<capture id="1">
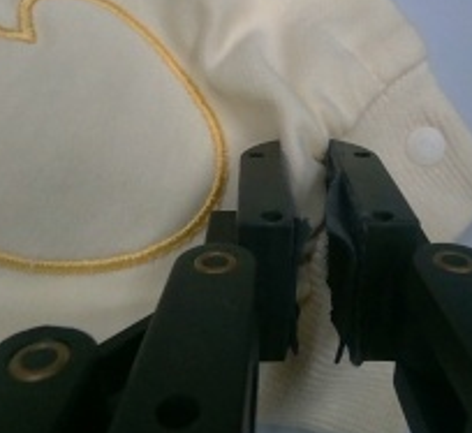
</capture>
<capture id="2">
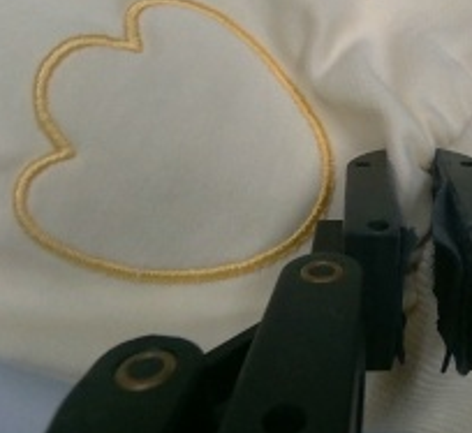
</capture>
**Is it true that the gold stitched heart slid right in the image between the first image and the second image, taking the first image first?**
yes

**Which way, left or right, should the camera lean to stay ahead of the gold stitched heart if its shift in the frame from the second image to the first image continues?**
left

